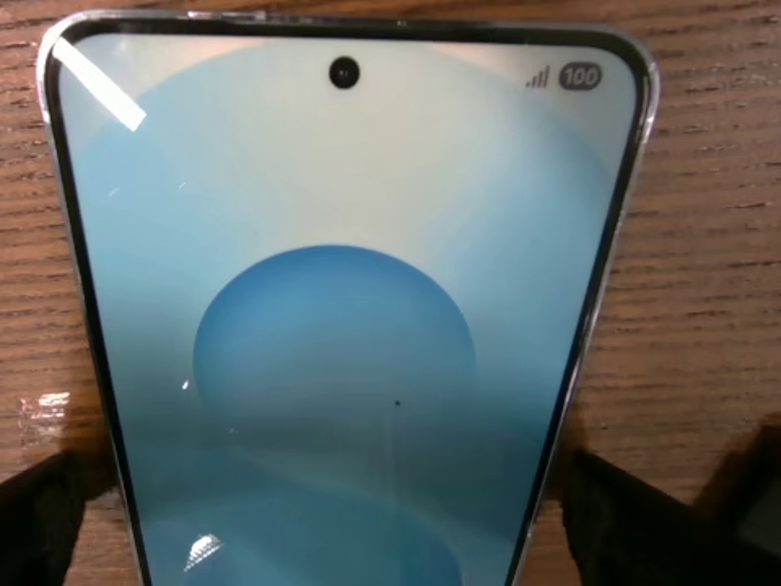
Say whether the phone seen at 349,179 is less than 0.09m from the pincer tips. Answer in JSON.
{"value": true}
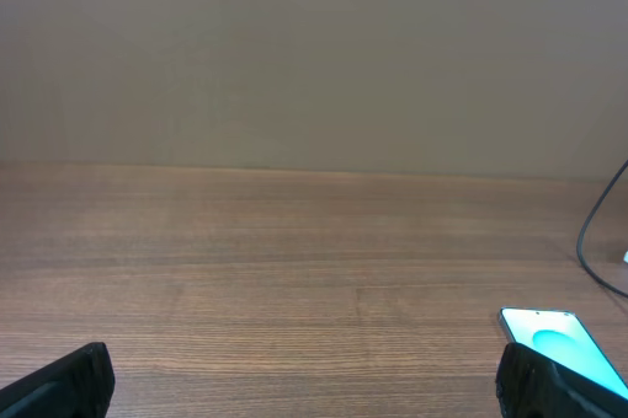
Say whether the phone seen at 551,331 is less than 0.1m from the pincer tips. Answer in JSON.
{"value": false}
